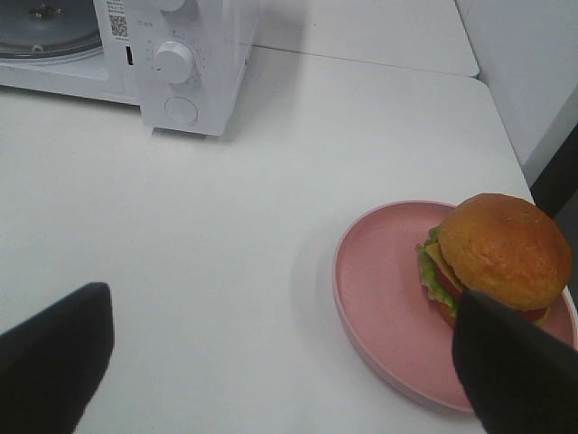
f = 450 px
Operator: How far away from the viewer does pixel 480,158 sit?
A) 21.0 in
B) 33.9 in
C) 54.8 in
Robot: A) 21.0 in
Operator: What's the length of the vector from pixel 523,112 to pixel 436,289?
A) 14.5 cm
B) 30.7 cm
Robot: B) 30.7 cm
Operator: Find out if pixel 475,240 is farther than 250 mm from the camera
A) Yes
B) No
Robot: A) Yes
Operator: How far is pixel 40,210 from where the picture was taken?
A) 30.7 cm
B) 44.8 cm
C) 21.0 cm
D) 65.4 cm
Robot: B) 44.8 cm
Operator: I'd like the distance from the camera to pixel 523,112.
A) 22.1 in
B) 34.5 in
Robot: A) 22.1 in
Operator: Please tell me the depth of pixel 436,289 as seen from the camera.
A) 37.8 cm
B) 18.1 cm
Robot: A) 37.8 cm
